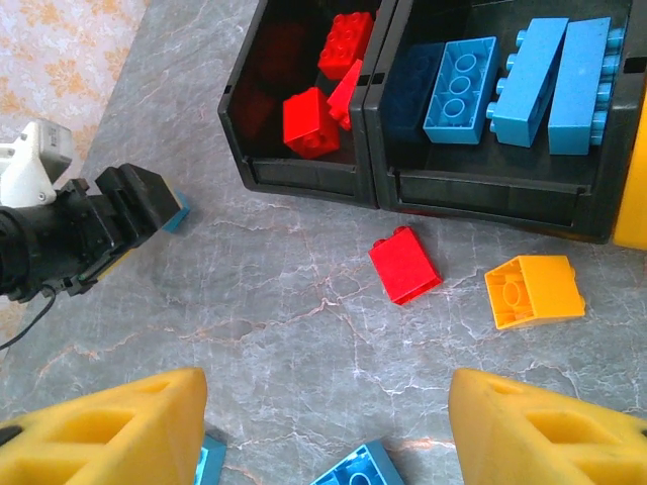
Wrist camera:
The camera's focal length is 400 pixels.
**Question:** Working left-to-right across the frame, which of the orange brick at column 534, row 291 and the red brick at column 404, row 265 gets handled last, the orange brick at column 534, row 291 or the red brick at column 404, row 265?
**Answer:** the orange brick

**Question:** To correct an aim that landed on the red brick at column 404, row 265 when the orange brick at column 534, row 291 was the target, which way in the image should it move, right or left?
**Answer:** right

